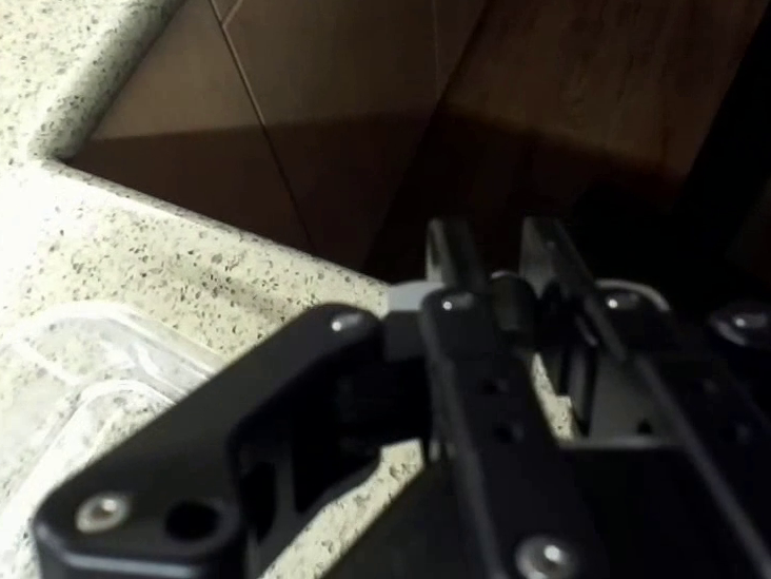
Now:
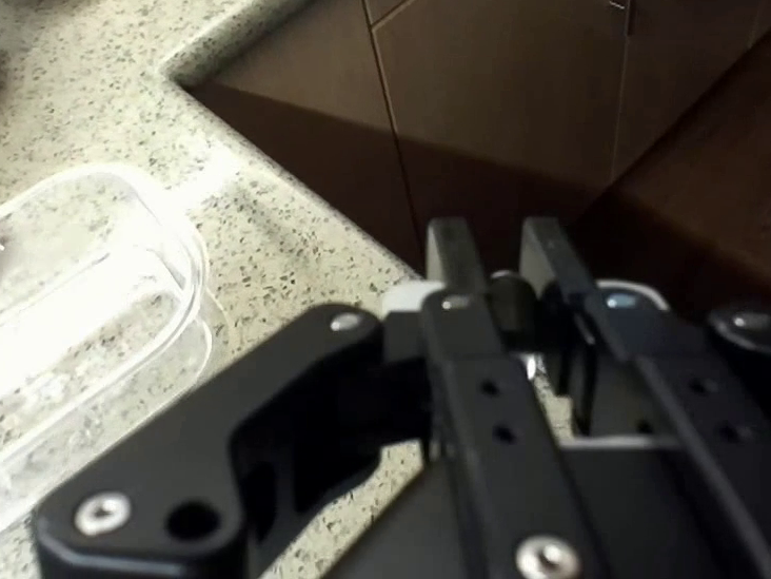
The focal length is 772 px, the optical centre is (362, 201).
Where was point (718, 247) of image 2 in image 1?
[545, 131]
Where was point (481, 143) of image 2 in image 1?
[336, 105]
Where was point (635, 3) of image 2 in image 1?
out of view
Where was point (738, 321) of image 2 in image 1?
on the gripper
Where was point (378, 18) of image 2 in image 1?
[226, 12]
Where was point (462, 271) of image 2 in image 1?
on the gripper
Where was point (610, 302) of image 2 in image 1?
on the gripper
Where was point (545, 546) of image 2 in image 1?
on the gripper
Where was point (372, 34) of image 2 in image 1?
[228, 32]
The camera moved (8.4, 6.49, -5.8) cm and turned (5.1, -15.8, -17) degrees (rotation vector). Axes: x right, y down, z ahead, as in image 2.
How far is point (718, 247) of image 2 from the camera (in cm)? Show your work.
Match in image 1: (545, 131)
Lens distortion: small
Corrected for the turn = (545, 131) rotated by (-5.1, 15.8, 17) degrees = (793, 292)
Parallax in x = 793 − 718 = 75 px
Pixels from centre = 793 − 362 = 431 px
Depth = (focal length × move right − pixels from centre × move ahead) ÷ parallax = (772 × 8.4 − 431 × (-5.8)) ÷ 75 = (6484.8 − (-2499.8)) ÷ 75 = 8984.6 ÷ 75 = 119.8 cm
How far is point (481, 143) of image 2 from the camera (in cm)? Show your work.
Match in image 1: (336, 105)
Lens distortion: small
Corrected for the turn = (336, 105) rotated by (-5.1, 15.8, 17) degrees = (569, 200)
Parallax in x = 569 − 481 = 88 px
Pixels from centre = 569 − 362 = 207 px
Depth = (focal length × move right − pixels from centre × move ahead) ÷ parallax = (772 × 8.4 − 207 × (-5.8)) ÷ 88 = (6484.8 − (-1200.6)) ÷ 88 = 7685.4 ÷ 88 = 87.3 cm
